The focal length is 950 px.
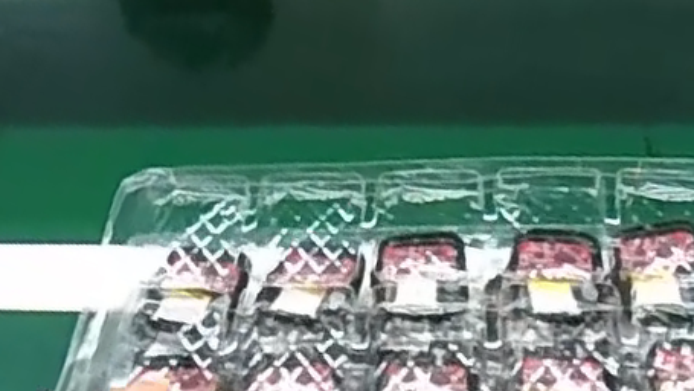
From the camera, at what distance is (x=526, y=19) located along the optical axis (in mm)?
838

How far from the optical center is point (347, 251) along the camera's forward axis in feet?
1.294

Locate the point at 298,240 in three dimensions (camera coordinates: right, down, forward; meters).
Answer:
(-0.020, 0.019, 0.399)

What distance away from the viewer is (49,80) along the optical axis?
4.010ft

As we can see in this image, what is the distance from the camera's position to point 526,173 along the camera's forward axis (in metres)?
0.401

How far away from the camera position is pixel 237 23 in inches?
49.42

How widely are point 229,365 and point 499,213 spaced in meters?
0.125

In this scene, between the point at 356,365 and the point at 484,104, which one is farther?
the point at 484,104

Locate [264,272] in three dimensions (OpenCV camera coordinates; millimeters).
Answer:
(-34, 32, 396)

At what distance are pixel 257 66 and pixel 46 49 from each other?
0.870 feet

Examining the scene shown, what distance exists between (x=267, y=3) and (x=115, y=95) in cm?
22.9

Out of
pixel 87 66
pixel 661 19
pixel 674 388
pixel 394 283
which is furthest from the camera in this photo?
pixel 87 66

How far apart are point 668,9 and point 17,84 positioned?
0.825 m

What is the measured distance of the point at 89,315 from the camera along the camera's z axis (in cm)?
48.9

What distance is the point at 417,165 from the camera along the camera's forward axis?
41.1cm

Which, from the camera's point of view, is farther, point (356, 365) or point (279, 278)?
point (279, 278)

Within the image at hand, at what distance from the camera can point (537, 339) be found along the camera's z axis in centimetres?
35.5

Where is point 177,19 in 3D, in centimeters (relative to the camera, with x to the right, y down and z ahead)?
(-21.7, -22.6, 123.0)

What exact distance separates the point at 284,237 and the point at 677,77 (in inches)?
21.56

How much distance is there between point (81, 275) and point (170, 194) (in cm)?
11.7

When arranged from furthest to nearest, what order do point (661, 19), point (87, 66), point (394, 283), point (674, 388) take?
1. point (87, 66)
2. point (661, 19)
3. point (394, 283)
4. point (674, 388)

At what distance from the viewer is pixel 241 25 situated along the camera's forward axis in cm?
125.5

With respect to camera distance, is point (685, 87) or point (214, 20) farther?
point (214, 20)
